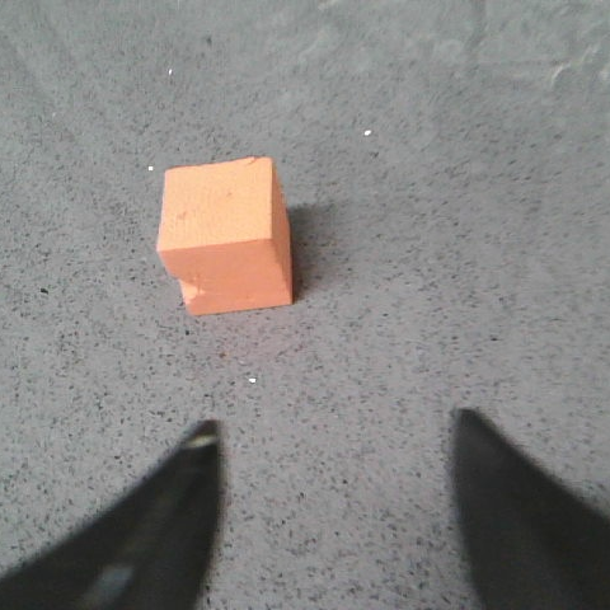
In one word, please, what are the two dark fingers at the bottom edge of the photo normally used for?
Gripping
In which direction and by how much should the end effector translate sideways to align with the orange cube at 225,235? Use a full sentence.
I need to move sideways to line up with the orange cube at 225,235, and the move is 5.9 centimetres left.
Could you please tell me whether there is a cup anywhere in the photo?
No, there is no cup in the photo.
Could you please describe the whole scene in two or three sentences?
An orange block with a chipped lower corner sits on a grey, dark-speckled surface, with a few tiny white specks scattered around it. Two blurry dark shapes, likely the gripper's fingers, reach in from the bottom left and bottom right.
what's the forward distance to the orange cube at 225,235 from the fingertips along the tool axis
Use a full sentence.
The fingertips would draw level with the orange cube at 225,235 after a forward move of 20.6 centimetres.
